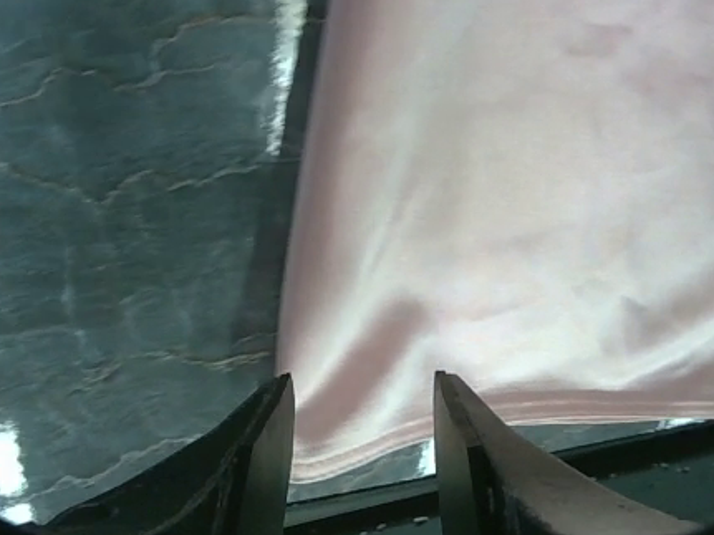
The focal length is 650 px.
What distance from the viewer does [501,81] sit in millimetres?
183

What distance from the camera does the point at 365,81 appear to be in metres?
0.170

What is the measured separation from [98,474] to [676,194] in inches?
8.39

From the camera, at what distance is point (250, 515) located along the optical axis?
94 mm

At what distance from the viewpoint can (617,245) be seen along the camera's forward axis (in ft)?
0.749

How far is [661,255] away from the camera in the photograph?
0.239 metres

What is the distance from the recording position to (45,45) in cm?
14.1

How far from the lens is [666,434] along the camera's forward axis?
304 mm

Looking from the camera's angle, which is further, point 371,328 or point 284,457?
point 371,328

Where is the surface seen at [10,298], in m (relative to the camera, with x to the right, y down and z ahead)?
(-0.086, 0.008, 0.161)

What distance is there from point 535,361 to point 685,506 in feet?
0.559

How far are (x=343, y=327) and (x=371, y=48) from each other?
0.081 m

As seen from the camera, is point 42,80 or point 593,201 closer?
point 42,80

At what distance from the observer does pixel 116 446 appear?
7.51 inches

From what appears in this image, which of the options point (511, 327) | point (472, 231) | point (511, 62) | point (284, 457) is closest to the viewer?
point (284, 457)

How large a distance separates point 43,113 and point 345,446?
0.130 meters

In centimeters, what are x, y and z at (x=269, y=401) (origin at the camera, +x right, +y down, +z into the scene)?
(-1.7, 2.6, 12.6)

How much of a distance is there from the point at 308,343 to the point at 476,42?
9.7 cm

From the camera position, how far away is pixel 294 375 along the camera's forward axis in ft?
0.644

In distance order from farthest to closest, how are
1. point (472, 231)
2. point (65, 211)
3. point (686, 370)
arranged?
point (686, 370) → point (472, 231) → point (65, 211)

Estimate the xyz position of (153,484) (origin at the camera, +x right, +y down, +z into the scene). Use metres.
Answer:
(-0.027, 0.029, 0.085)

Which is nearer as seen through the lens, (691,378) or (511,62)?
(511,62)

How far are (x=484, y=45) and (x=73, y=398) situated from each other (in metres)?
0.148
